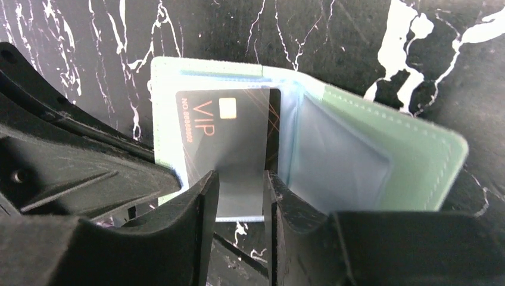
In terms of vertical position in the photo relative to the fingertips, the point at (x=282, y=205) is further down.
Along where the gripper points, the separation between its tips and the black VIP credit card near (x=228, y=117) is 1.7cm.
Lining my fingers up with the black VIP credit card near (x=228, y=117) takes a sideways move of 0.5cm to the left.
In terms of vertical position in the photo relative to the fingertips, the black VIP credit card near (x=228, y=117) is further up.
